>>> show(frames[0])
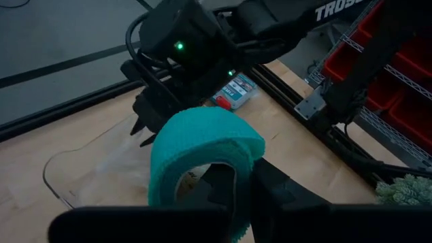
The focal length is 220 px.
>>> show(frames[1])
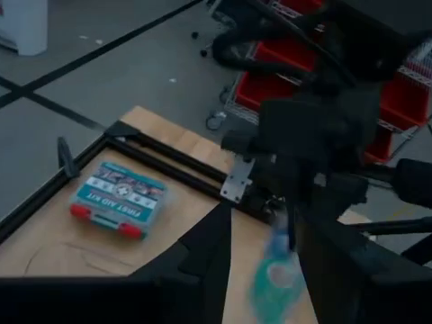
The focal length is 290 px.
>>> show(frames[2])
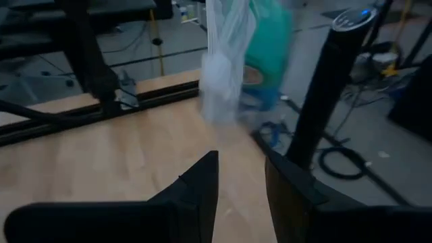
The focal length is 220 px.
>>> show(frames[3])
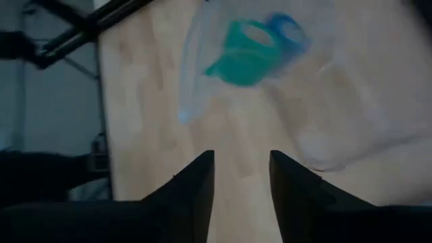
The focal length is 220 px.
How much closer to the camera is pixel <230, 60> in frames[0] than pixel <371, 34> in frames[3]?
0.14 metres
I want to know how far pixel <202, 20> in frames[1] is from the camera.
~3.71 metres
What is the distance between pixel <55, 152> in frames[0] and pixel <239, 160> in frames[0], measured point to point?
~0.42 metres
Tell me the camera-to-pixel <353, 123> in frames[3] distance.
~0.38 metres
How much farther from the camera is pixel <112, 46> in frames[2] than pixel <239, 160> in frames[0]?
2.79 metres
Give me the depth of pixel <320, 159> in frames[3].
~0.39 metres
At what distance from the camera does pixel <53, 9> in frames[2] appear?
~0.86 metres
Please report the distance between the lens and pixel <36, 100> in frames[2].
~1.95 metres
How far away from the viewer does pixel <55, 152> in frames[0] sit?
~0.39 metres
